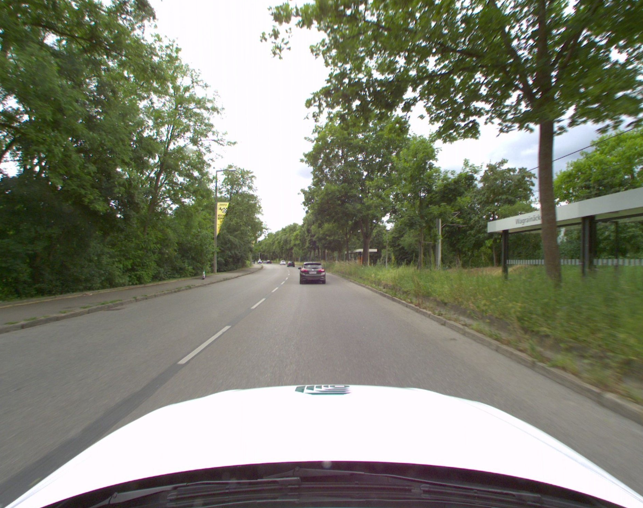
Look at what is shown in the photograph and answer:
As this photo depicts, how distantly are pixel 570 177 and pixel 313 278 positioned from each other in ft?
83.9

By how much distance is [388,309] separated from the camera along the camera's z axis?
10409 millimetres

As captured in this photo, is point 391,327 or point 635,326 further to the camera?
point 391,327

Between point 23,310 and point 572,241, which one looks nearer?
point 23,310

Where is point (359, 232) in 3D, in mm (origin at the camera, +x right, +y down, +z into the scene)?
(4138, -2266, 36507)

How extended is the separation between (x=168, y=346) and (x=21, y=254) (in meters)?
9.31

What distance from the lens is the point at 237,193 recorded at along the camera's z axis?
47445mm

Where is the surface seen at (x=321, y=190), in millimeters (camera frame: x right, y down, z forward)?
(-10, -4940, 26678)

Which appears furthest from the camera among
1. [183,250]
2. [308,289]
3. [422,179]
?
[183,250]

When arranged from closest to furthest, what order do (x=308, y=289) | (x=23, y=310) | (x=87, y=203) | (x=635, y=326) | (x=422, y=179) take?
(x=635, y=326)
(x=23, y=310)
(x=87, y=203)
(x=422, y=179)
(x=308, y=289)

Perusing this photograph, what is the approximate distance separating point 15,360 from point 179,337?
2.53 metres

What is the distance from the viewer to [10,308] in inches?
388

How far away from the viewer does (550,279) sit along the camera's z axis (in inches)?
230

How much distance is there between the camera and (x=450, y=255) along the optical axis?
5197 centimetres

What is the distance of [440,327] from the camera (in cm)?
753

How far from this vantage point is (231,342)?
639cm

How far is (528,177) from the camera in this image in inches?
1452

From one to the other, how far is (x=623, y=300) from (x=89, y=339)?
9562 mm

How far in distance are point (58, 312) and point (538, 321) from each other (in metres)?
11.7

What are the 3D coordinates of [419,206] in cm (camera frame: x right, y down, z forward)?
(440, -208, 1505)

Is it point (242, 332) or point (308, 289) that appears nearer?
point (242, 332)

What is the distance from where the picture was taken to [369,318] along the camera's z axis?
883 cm

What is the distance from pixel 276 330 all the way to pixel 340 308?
3.69 metres
